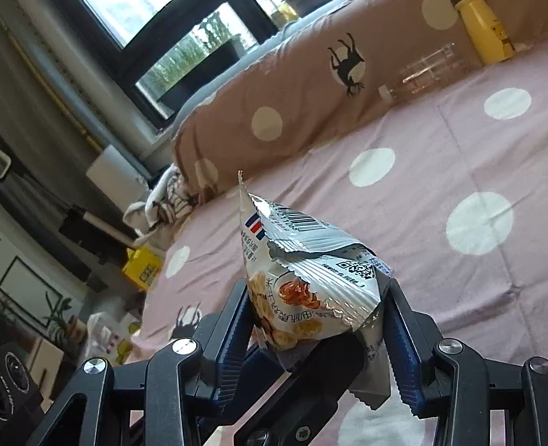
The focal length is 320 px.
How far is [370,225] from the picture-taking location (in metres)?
0.333

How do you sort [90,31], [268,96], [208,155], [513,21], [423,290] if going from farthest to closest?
[90,31] > [208,155] > [268,96] > [513,21] > [423,290]

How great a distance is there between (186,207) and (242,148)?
0.209m

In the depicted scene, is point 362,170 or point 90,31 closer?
point 362,170

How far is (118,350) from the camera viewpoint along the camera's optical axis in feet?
2.670

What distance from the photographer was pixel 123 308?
5.490ft

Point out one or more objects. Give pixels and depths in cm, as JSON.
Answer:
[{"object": "puffed snack packet", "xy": [313, 289], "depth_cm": 9.1}, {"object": "bed", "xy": [422, 213], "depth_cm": 29.4}]

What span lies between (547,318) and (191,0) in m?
1.344

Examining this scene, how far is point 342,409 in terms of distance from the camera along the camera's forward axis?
0.707 ft

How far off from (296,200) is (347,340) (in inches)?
14.30

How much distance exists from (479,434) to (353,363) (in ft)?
0.181

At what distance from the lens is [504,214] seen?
0.731 feet

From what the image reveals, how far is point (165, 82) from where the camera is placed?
4.243ft

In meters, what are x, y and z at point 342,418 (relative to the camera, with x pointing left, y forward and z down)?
(-0.048, 0.209, 0.153)

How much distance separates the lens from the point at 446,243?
25.2 centimetres

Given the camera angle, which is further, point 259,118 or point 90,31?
point 90,31

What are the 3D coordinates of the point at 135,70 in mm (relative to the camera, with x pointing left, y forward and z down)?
(637, 1197, -652)

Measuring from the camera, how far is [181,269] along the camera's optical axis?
0.553 meters
